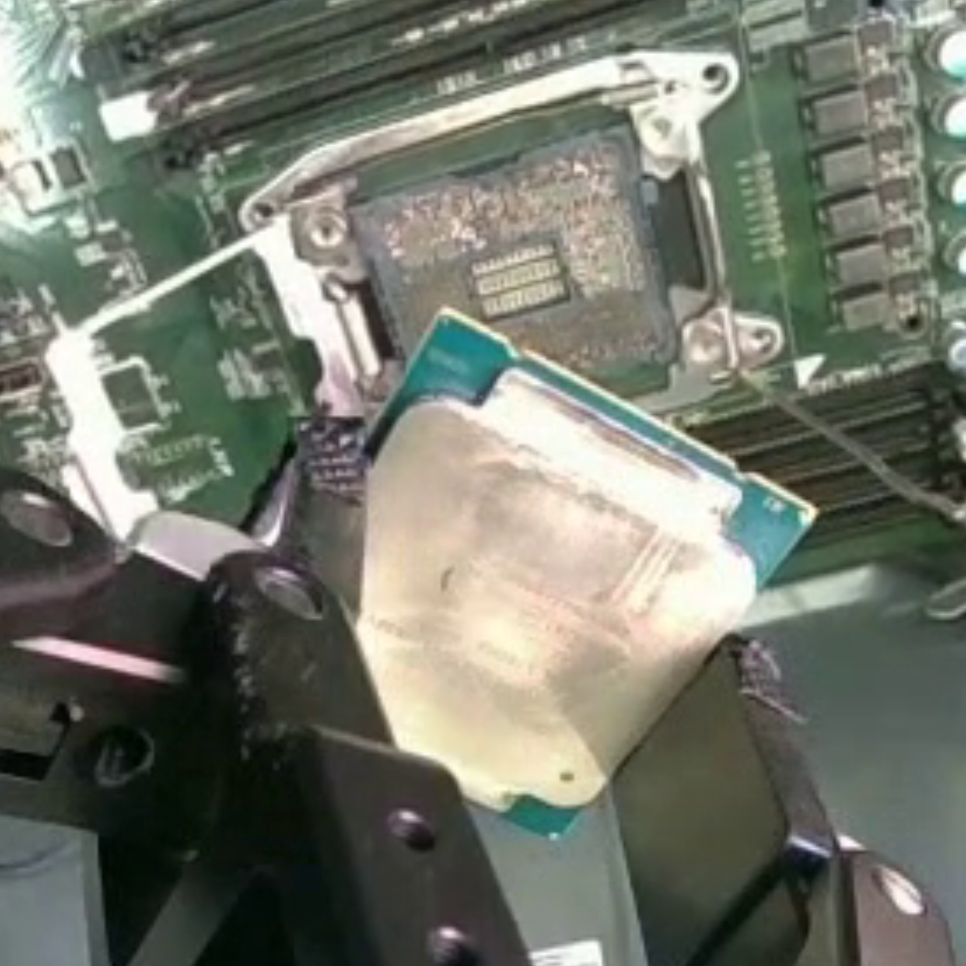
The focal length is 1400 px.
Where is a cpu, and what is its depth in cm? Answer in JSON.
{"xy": [544, 610], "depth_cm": 14.7}
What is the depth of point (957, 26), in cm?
26.1
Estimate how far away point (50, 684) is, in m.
0.10
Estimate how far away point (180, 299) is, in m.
0.30
